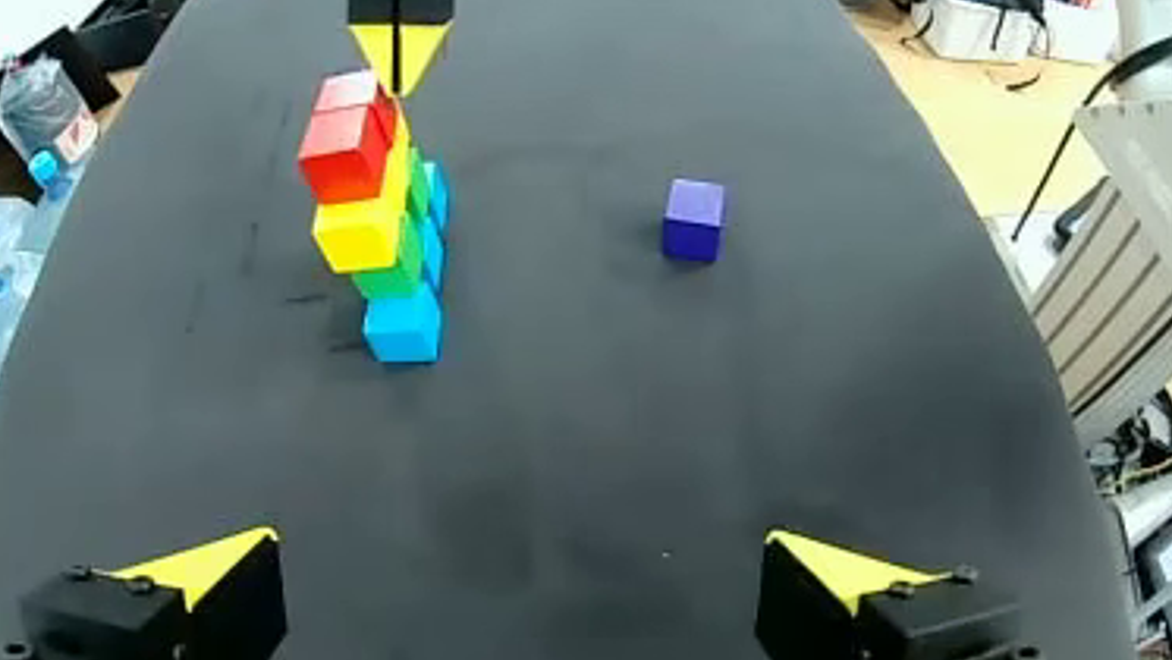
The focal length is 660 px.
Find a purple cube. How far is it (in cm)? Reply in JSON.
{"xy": [692, 224], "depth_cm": 33.1}
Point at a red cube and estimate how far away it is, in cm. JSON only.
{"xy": [344, 152], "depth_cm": 26.5}
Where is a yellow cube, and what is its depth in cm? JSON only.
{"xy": [356, 237], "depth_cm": 28.5}
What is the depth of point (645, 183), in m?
0.39
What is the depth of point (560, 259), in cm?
36.6
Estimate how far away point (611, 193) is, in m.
0.39
